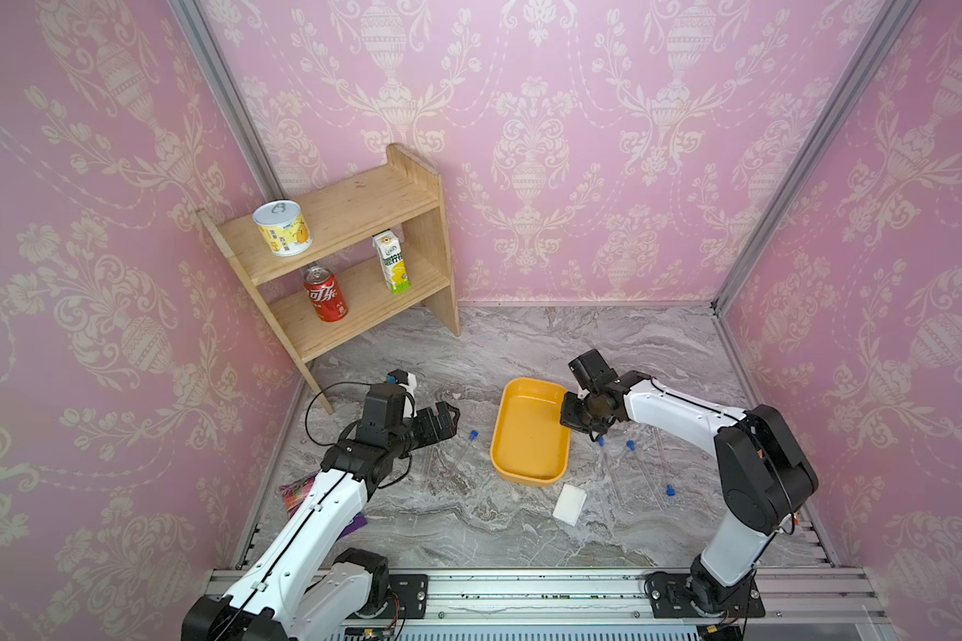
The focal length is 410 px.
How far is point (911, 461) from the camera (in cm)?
68.8
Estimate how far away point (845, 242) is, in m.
0.823
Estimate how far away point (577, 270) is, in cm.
116.8
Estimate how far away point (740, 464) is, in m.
0.474
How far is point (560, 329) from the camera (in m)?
1.176
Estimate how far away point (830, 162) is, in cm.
87.1
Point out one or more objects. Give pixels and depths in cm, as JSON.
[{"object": "test tube", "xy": [630, 444], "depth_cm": 95.2}, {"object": "white wiping cloth", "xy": [571, 501], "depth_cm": 86.3}, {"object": "red cola can", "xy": [321, 284], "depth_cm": 82.1}, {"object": "wooden two-tier shelf", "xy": [322, 264], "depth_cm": 115.6}, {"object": "aluminium front rail", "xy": [455, 596], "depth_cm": 76.8}, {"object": "yellow white tin can", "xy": [283, 224], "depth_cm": 67.2}]
